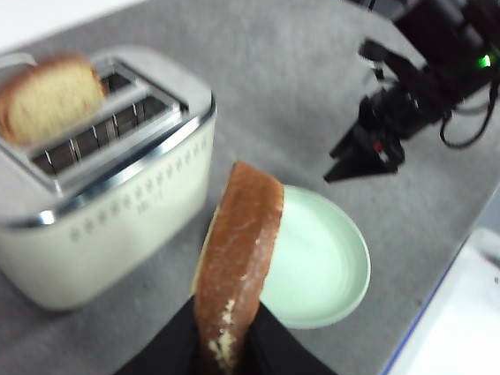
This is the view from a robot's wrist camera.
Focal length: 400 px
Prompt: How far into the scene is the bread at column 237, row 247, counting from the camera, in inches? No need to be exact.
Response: 4 inches or so.

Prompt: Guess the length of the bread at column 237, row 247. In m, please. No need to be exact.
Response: 0.05 meters or so.

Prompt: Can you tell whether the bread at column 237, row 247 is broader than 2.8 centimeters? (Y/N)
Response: N.

